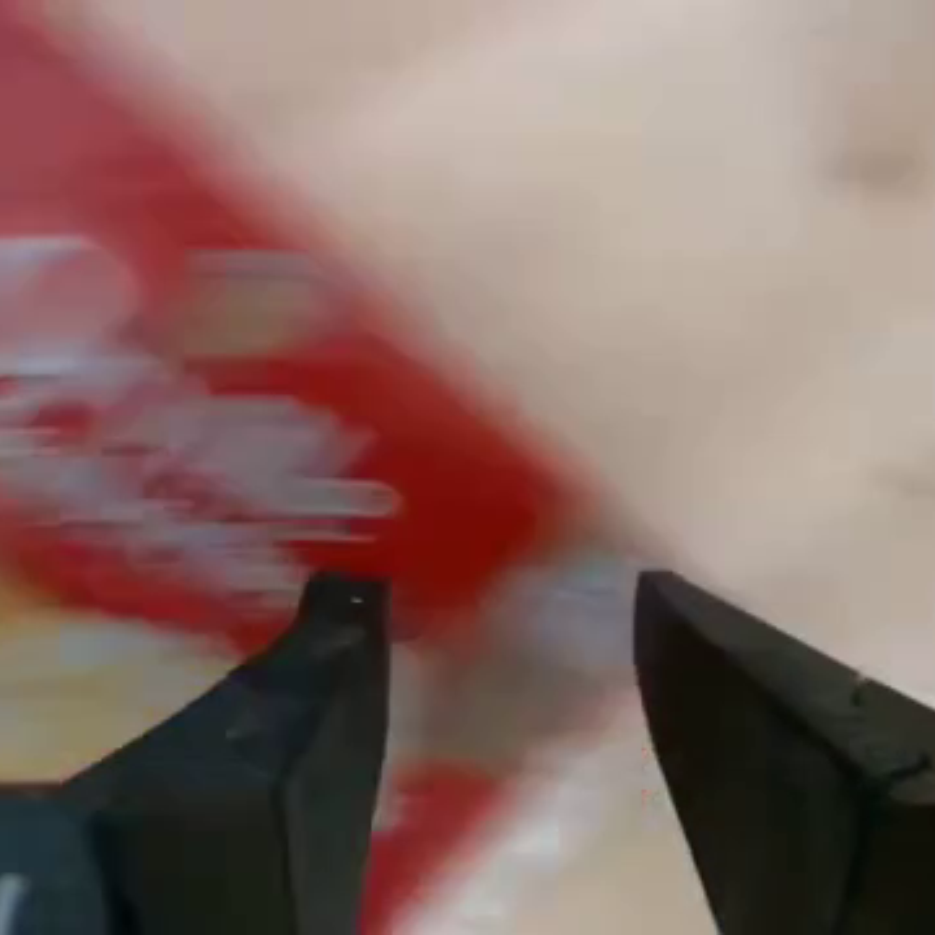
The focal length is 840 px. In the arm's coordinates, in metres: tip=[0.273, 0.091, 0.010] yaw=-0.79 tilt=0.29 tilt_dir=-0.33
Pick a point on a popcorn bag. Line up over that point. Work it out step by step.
Popcorn bag: pixel (22, 406)
Where the gripper would land: (480, 581)
Offset right in the picture ≈ -0.060 m
Offset up in the picture ≈ 0.029 m
Picture right, in the arm's axes = (cos(yaw), sin(yaw)) = (cos(-0.79), sin(-0.79)) = (0.704, -0.710)
Picture up, in the arm's axes = (-sin(yaw), cos(yaw)) = (0.710, 0.704)
Move = offset right × picture right + offset up × picture up = -0.060 × (0.704, -0.710) + 0.029 × (0.710, 0.704) = (-0.022, 0.063) m
Target = tip + move = (0.273, 0.091) + (-0.022, 0.063) = (0.251, 0.154) m
Length of the move = √((-0.022)² + 0.063²) = 0.067 m
Already lined up (within 0.02 m)? 0.067 ≥ 0.02, so no
